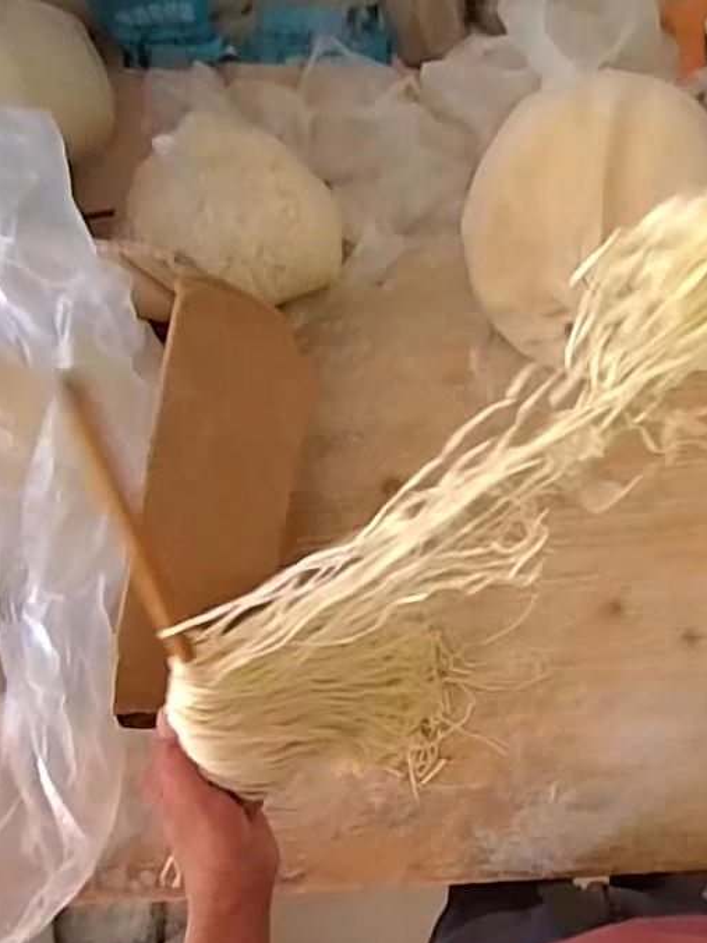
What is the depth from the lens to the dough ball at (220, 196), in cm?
73.5
